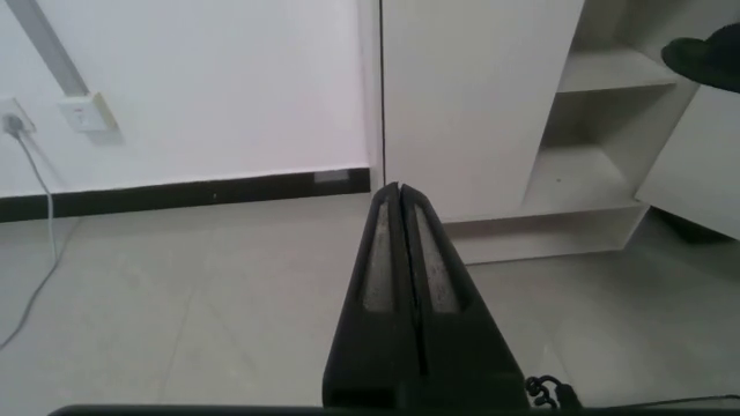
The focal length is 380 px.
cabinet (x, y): column 486, row 104
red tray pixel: can't see any red tray
